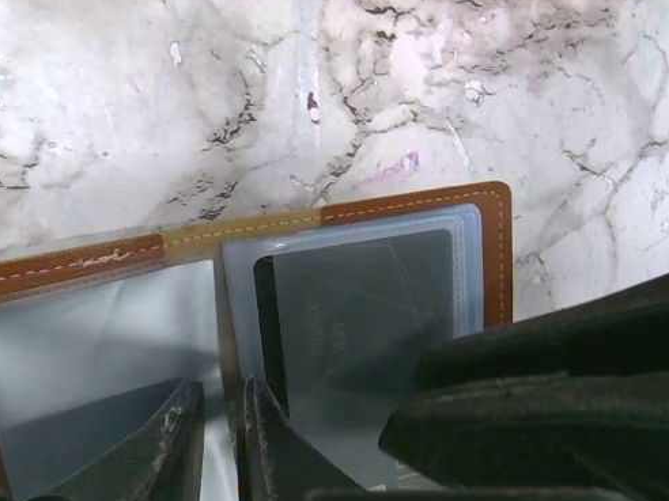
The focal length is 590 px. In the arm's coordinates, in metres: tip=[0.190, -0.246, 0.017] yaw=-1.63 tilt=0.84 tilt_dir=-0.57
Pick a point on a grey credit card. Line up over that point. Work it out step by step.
Grey credit card: at (336, 325)
Going straight down, the gripper lands at: (217, 389)
Gap right in the picture ≈ 0.031 m
Gap up in the picture ≈ 0.016 m
Picture right, in the arm's axes = (cos(yaw), sin(yaw)) = (cos(-1.63), sin(-1.63)) = (-0.059, -0.998)
Picture up, in the arm's axes = (-sin(yaw), cos(yaw)) = (0.998, -0.059)
Move = gap right × picture right + gap up × picture up = 0.031 × (-0.059, -0.998) + 0.016 × (0.998, -0.059) = (0.014, -0.032) m
Target = tip + move = (0.190, -0.246) + (0.014, -0.032) = (0.204, -0.278) m
Length of the move = √(0.014² + (-0.032)²) = 0.035 m
Already lined up (within 0.02 m)? 0.035 ≥ 0.02, so no
